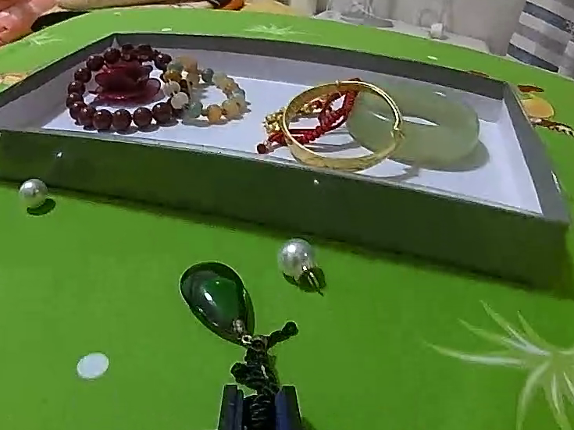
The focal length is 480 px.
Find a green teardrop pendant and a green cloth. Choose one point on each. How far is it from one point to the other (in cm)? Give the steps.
Green teardrop pendant: at (214, 292), depth ≈ 15.7 cm
Green cloth: at (570, 418), depth ≈ 12.5 cm
Offset across the image ≈ 12.0 cm
Depth offset = 15.7 - 12.5 = 3.2 cm
Straight-line distance = √(offset across the image² + depth offset²) = √(12.0² + 3.2²) = 12.4 cm
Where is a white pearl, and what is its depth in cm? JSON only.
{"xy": [297, 257], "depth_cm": 16.4}
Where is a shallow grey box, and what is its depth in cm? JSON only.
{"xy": [6, 140], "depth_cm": 20.0}
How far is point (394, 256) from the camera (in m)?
0.180
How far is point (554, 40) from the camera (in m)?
0.815
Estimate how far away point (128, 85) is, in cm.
27.6
